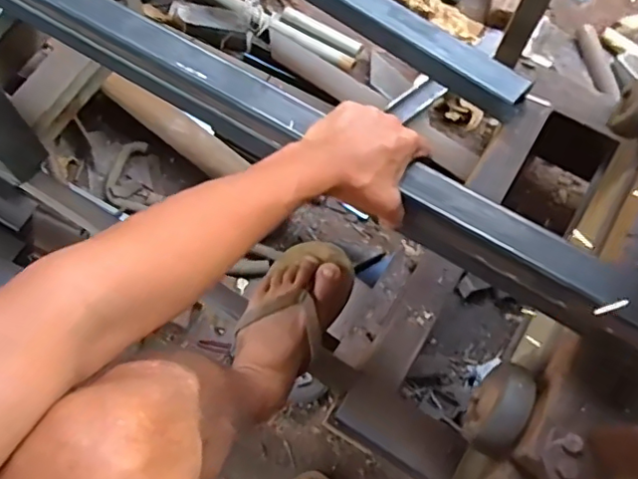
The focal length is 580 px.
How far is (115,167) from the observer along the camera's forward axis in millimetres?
1030

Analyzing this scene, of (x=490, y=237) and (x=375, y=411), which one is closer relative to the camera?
(x=490, y=237)

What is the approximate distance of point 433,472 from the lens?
0.723 metres

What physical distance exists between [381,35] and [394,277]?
425 mm

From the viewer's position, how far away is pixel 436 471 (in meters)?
0.721

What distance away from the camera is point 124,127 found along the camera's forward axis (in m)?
1.094

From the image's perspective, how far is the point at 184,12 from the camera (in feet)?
3.599

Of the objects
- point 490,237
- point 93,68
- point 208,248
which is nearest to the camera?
point 208,248

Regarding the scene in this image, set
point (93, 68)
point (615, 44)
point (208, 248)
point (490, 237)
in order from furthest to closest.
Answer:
1. point (615, 44)
2. point (93, 68)
3. point (490, 237)
4. point (208, 248)

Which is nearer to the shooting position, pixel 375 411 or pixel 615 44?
pixel 375 411

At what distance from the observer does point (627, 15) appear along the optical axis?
122.8 cm

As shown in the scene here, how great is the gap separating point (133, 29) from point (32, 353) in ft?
1.387

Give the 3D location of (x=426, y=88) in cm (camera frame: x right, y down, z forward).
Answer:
(19.2, -27.6, 108.8)

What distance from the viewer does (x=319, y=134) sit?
0.522 m

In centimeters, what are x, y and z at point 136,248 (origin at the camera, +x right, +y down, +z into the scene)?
(-11.1, 0.6, 33.9)

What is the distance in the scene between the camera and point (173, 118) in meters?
1.017

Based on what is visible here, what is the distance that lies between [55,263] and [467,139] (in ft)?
3.078

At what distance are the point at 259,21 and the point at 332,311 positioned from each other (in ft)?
2.269

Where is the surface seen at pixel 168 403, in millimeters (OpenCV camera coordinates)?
(-84, 91, 312)

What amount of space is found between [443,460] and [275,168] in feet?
1.491

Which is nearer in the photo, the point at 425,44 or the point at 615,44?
the point at 425,44

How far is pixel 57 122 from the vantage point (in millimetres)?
859

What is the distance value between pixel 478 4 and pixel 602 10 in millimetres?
250
